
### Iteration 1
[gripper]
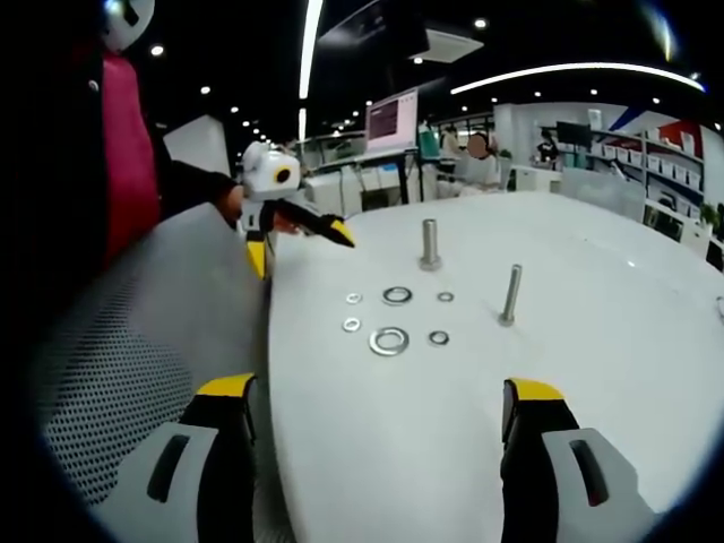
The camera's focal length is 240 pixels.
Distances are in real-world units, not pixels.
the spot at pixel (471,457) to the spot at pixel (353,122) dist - 5516 mm.
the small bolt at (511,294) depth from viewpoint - 193 mm.
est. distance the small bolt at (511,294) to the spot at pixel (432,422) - 133 mm.

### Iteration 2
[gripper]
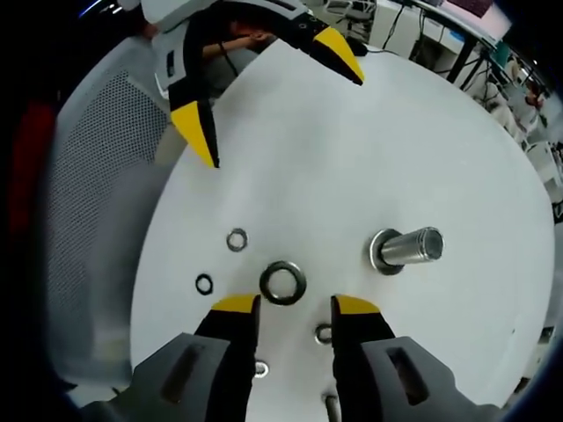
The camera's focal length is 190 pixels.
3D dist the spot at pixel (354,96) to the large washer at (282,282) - 223 mm.
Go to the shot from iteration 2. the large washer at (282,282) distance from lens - 139 mm.

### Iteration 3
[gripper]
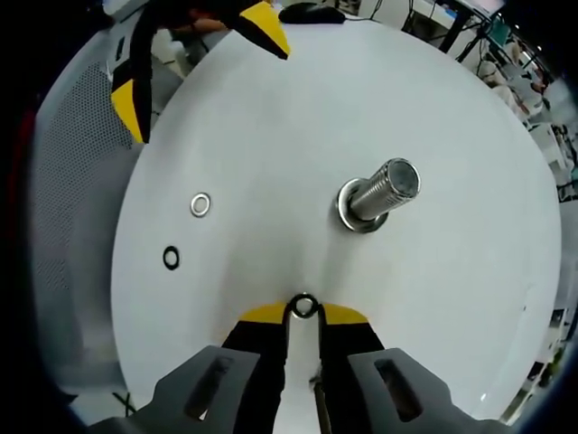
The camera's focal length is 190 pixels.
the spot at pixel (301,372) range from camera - 115 mm.

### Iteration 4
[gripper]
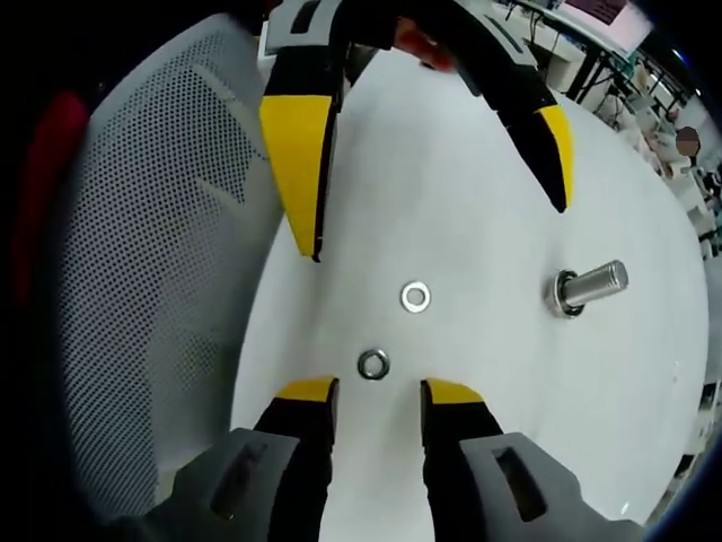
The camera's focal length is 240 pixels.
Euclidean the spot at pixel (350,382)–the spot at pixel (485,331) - 92 mm.
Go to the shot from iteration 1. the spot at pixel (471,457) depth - 107 mm.
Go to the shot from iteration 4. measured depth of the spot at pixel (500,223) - 160 mm.
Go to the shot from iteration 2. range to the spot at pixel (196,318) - 134 mm.
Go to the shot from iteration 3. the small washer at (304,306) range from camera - 123 mm.
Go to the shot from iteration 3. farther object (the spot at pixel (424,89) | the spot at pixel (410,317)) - The spot at pixel (424,89).
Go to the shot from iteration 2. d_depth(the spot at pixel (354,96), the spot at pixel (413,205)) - 39 mm.
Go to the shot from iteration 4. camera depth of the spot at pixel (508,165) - 175 mm.
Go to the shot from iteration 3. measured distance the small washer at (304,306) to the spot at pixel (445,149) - 199 mm.
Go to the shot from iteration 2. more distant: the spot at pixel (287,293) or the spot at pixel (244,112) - The spot at pixel (244,112).
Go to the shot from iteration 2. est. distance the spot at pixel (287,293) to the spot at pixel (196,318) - 87 mm.
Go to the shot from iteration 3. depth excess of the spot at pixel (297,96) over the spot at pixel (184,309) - 27 mm.
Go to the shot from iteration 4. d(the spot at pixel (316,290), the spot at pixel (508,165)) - 197 mm.
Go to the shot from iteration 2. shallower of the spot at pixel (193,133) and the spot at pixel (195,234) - The spot at pixel (193,133).
